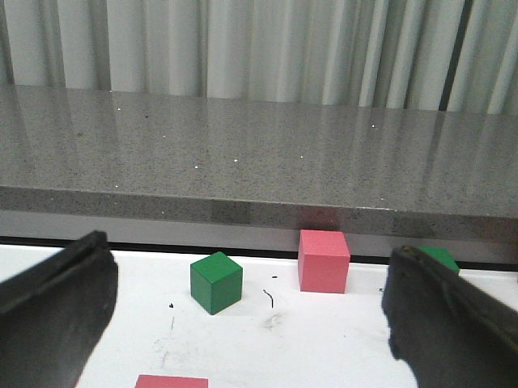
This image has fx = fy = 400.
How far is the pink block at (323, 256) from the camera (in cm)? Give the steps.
True size ≈ 8.1 cm
Opposite edges: (321, 292), (326, 231)
Apparent size = √((326 − 321)² + (292 − 231)²) = 61 px
Distance = focal length × true size / apparent size = 400 × 8.1 / 61 = 53.1 cm
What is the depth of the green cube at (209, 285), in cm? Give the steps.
True size ≈ 7.4 cm
Opposite edges: (191, 294), (242, 269)
Apparent size = √((242 − 191)² + (294 − 269)²) = 57 px
Distance = focal length × true size / apparent size = 400 × 7.4 / 57 = 51.9 cm
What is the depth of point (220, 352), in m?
0.435
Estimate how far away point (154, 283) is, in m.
0.533
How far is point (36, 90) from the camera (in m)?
1.105
